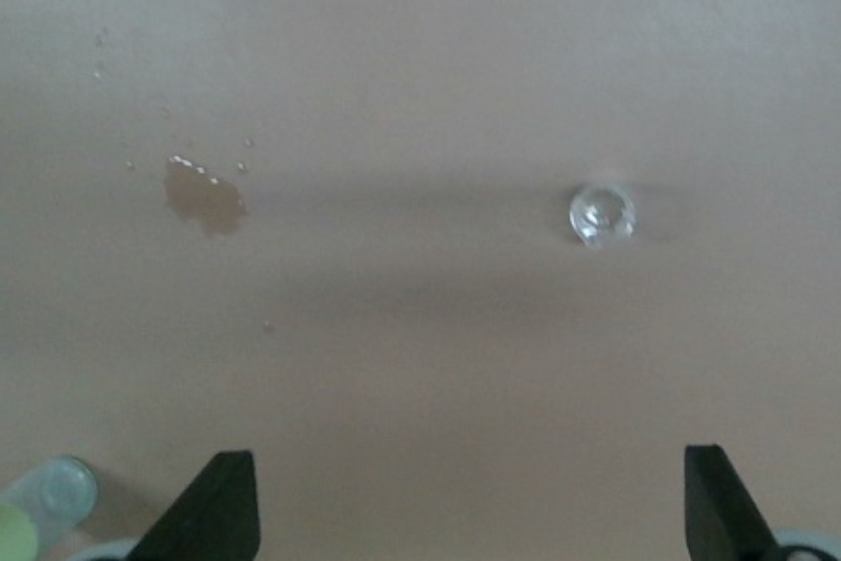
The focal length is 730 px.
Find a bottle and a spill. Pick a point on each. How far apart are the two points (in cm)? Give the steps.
Bottle: at (0, 529), depth ≈ 64.5 cm
Spill: at (207, 192), depth ≈ 68.7 cm
Difference across the image ≈ 34.5 cm
Depth difference = 68.7 − 64.5 = 4.2 cm
Distance = √(difference across the image² + depth difference²) = √(34.5² + 4.2²) = 34.8 cm
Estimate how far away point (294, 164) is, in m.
0.672
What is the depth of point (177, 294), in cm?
70.7
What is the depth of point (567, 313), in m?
0.662
